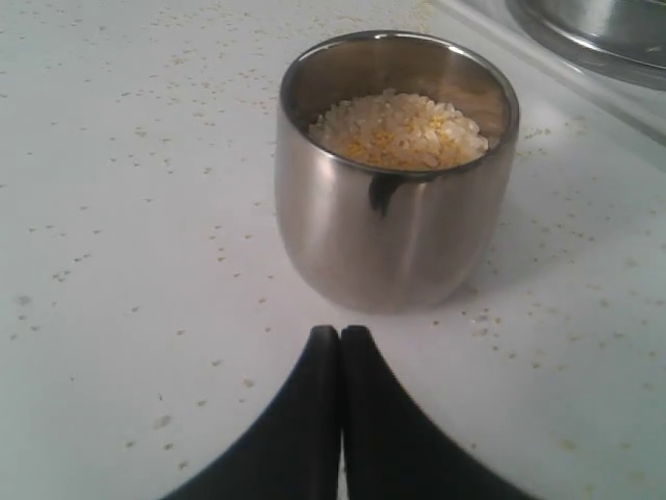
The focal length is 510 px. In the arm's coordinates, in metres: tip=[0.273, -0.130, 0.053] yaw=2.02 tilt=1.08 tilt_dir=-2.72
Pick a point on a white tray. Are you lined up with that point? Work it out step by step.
White tray: pixel (137, 108)
Where the gripper would land if lowered vertically: (330, 437)
Gap right in the picture ≈ -0.096 m
Gap up in the picture ≈ 0.160 m
Picture right, in the arm's axes = (cos(yaw), sin(yaw)) = (cos(2.02), sin(2.02)) = (-0.434, 0.901)
Picture up, in the arm's axes = (-sin(yaw), cos(yaw)) = (-0.901, -0.434)
Move = gap right × picture right + gap up × picture up = -0.096 × (-0.434, 0.901) + 0.160 × (-0.901, -0.434) = (-0.102, -0.156) m
Goal = tip + move = (0.273, -0.130) + (-0.102, -0.156) = (0.171, -0.286) m
Length of the move = √((-0.102)² + (-0.156)²) = 0.186 m
Lined up (within 0.02 m)? 0.186 ≥ 0.02, so no
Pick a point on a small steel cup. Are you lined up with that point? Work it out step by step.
Small steel cup: pixel (382, 240)
Where the gripper would land if lowered vertically: (330, 437)
Gap right in the picture ≈ 0.013 m
Gap up in the picture ≈ 0.039 m
Picture right, in the arm's axes = (cos(yaw), sin(yaw)) = (cos(2.02), sin(2.02)) = (-0.434, 0.901)
Picture up, in the arm's axes = (-sin(yaw), cos(yaw)) = (-0.901, -0.434)
Move = gap right × picture right + gap up × picture up = 0.013 × (-0.434, 0.901) + 0.039 × (-0.901, -0.434) = (-0.041, -0.005) m
Goal = tip + move = (0.273, -0.130) + (-0.041, -0.005) = (0.232, -0.135) m
Length of the move = √((-0.041)² + (-0.005)²) = 0.041 m
Lined up (within 0.02 m)? 0.041 ≥ 0.02, so no
